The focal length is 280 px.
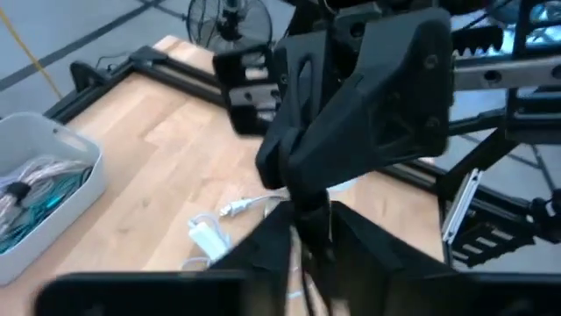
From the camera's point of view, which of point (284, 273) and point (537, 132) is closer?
point (284, 273)

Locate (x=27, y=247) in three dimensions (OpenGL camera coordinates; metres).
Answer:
(-0.299, -0.102, -0.330)

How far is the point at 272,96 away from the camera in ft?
0.565

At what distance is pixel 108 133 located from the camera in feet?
1.636

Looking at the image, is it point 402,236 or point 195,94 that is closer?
point 402,236

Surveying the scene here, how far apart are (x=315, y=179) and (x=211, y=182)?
1.408ft

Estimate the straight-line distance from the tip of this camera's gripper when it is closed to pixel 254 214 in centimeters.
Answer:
37.9

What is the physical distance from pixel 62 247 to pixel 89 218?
47 millimetres

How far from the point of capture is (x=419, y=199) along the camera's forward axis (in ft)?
1.973

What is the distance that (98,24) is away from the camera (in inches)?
73.21

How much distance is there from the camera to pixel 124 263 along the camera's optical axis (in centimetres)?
38.0

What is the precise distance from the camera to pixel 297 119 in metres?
0.098

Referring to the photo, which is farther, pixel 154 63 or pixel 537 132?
pixel 154 63

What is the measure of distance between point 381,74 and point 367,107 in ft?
0.052

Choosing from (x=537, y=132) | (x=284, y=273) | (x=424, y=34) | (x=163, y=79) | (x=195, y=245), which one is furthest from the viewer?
(x=163, y=79)

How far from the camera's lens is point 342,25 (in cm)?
14.1

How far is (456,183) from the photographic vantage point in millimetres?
583

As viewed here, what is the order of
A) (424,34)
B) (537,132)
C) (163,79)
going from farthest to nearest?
(163,79) → (537,132) → (424,34)

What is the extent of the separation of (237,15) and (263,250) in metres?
1.905

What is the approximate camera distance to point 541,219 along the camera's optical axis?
2.025 feet

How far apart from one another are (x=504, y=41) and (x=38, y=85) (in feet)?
6.358

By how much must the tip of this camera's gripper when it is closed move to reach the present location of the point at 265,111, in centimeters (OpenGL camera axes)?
(-2.2, 5.1, -7.6)

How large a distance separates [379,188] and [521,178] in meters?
2.178

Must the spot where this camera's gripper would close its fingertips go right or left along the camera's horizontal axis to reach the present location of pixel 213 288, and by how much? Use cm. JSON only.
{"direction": "left", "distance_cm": 1.9}

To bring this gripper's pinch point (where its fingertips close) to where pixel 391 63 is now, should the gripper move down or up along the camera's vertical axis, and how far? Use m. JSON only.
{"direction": "up", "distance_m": 0.054}

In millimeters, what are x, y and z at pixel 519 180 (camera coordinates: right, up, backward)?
(1738, -144, -2062)

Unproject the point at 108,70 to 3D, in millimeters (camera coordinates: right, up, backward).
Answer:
(-357, 184, -575)
